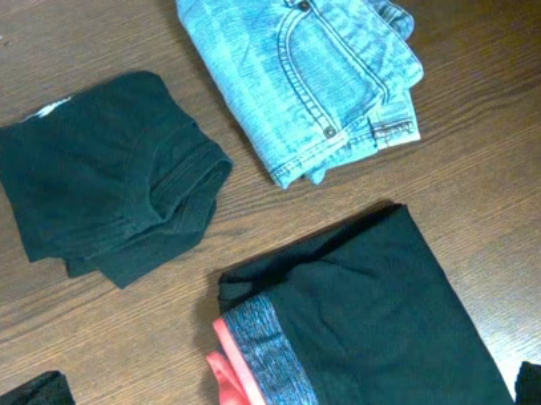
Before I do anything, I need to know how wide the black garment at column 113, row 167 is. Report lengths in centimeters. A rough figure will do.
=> 16 cm.
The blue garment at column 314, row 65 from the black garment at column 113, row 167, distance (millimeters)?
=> 180 mm.
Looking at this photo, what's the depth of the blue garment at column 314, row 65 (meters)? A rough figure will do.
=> 0.35 m.
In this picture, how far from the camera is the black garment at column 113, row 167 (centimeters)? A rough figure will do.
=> 34 cm.
